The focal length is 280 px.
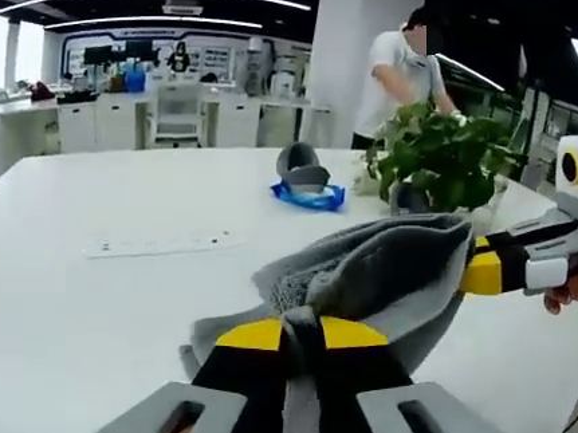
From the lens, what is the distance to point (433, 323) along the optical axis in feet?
0.436

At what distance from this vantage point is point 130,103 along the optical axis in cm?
212.5

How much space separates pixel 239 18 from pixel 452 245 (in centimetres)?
645.3

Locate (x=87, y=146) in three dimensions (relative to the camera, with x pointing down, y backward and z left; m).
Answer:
(-0.586, -2.104, 1.889)

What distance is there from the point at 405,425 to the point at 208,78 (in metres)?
6.225

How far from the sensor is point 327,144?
129.78 inches

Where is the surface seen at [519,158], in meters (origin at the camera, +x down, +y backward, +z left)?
(-0.349, -1.402, -1.526)

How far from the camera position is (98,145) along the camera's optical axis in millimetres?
2142

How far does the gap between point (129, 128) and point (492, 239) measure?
8.878ft

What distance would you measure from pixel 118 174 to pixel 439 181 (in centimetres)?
83.0

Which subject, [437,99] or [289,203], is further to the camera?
[437,99]

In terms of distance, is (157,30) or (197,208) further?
(157,30)

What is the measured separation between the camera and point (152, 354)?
0.898ft

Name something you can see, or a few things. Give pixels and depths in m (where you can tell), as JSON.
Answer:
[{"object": "grey towel", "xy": [384, 266]}, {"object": "flat white strip", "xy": [164, 243], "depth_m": 0.466}, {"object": "potted green plant", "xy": [443, 160], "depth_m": 0.560}, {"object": "white table", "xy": [55, 304]}]

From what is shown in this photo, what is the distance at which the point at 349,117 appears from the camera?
2.961 meters

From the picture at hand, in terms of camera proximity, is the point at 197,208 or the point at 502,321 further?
the point at 197,208

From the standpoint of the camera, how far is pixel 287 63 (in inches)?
219.38

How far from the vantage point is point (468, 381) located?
0.263m
